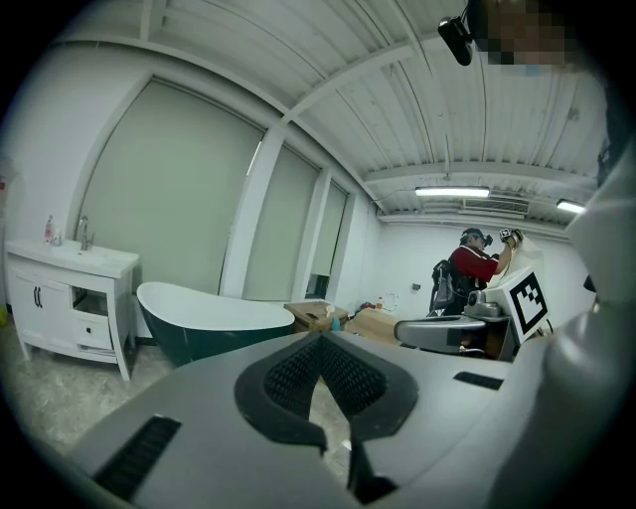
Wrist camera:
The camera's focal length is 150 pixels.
### Point [309, 289]: less than 1 m from camera?
No.

### Tell me the distance from the viewpoint to point [325, 288].
The range from the camera to point [325, 288] is 2.83 m.

### Checking: how far is point [363, 147] from my camera right now?
The range from the camera to point [363, 147] is 1.96 m.

### What's the range from the camera to point [313, 299]?
Seen from the camera, point [313, 299] lies at a depth of 2.63 m.

### Guess how far point [347, 261] is from the lens.
From where the picture was taken, point [347, 261] is about 2.79 m away.

### How far does the camera sit from point [220, 348]?
The z-distance from the camera to point [220, 348] is 0.73 m.

### What's the distance to point [226, 138] from the camera position?
Judging by eye, point [226, 138] is 1.23 m from the camera.

